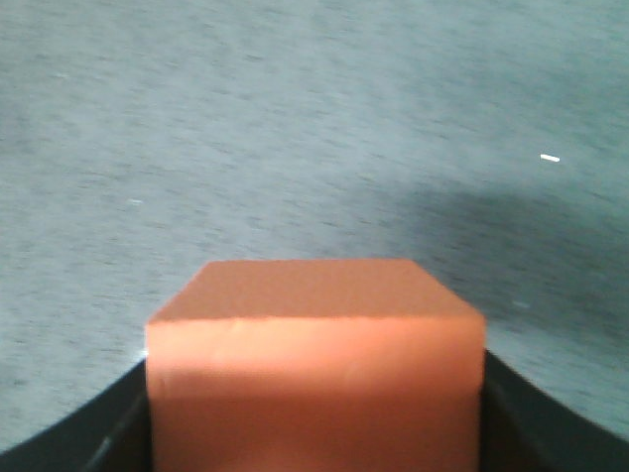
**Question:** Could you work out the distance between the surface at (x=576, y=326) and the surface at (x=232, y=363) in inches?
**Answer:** 8.8 in

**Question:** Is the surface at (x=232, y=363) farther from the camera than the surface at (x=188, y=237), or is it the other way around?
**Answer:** the surface at (x=188, y=237)

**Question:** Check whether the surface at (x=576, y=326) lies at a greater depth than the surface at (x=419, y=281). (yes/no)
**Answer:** yes

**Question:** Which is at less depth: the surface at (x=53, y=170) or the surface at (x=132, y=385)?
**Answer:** the surface at (x=132, y=385)

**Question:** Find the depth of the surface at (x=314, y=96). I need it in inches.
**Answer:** 11.0 in

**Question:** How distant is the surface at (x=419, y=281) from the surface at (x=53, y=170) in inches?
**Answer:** 10.9 in

